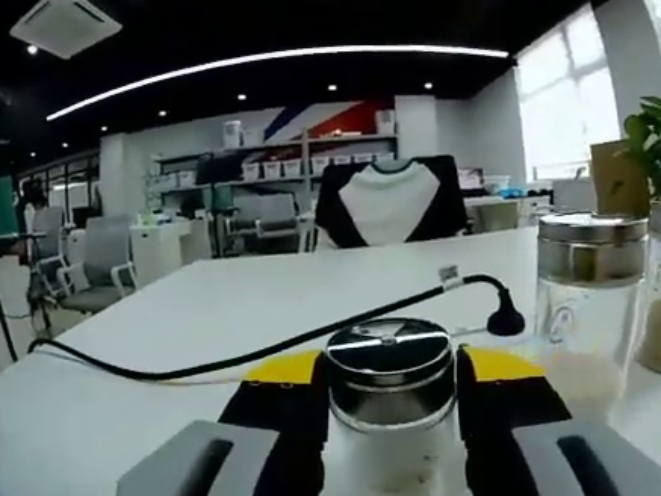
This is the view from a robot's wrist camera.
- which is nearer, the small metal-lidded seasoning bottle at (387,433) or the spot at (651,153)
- the small metal-lidded seasoning bottle at (387,433)
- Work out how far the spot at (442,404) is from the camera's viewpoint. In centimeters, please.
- 9.3 cm
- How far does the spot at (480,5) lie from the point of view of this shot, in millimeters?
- 2431 mm
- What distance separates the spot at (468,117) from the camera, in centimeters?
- 463.3 cm
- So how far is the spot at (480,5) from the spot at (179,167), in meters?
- 4.888 m
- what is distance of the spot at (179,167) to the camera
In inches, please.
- 186.5 in
